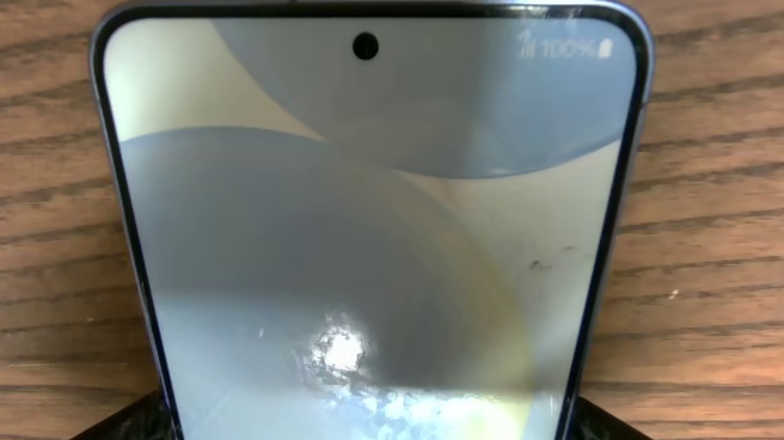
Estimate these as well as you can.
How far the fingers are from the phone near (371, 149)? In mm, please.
approx. 56 mm
